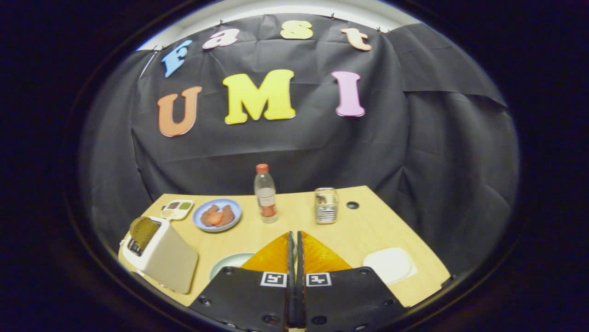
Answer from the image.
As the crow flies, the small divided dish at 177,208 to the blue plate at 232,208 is three hundred two millimetres.
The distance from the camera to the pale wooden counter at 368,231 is four hundred five millimetres.
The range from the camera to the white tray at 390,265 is two hundred thirty-four millimetres.
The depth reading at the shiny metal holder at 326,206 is four hundred seventy-seven millimetres.
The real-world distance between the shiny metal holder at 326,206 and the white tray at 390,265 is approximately three hundred eleven millimetres.
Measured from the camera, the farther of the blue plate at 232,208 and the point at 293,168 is the point at 293,168.
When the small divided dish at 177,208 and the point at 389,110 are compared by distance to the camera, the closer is the small divided dish at 177,208.
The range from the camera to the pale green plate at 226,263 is two hundred sixty-nine millimetres.
